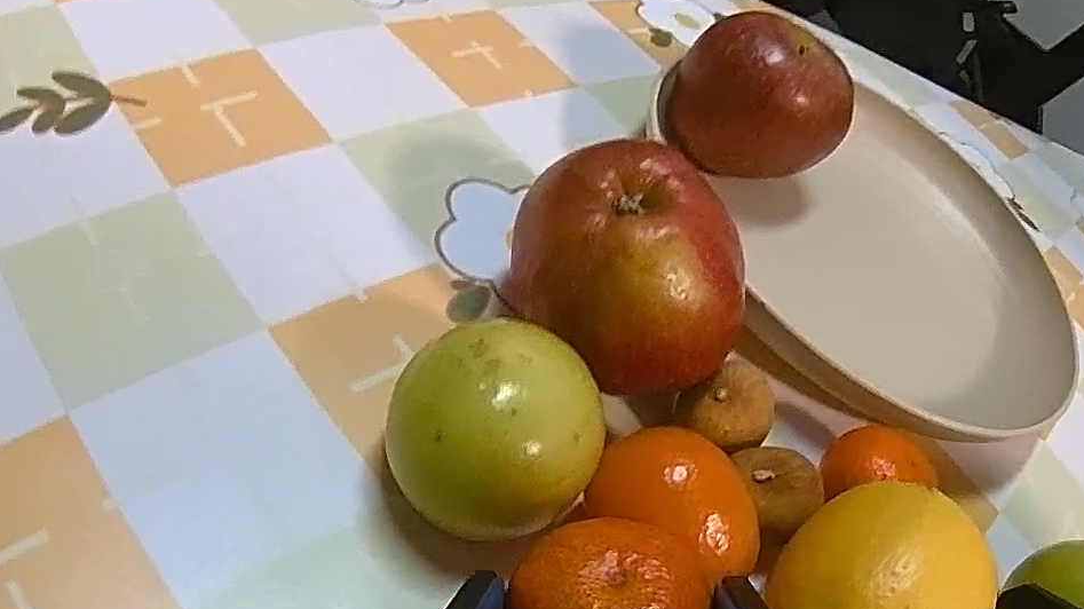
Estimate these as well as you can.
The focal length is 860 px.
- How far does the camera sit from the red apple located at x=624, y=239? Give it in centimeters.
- It's roughly 18.9 cm from the lens.
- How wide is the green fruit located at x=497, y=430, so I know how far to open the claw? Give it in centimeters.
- 4.6 cm
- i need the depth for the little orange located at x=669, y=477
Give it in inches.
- The little orange located at x=669, y=477 sits about 7.2 in away.
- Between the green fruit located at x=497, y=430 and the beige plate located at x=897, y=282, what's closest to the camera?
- The green fruit is closer.
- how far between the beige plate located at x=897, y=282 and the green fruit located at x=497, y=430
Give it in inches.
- Somewhere around 8.3 in.
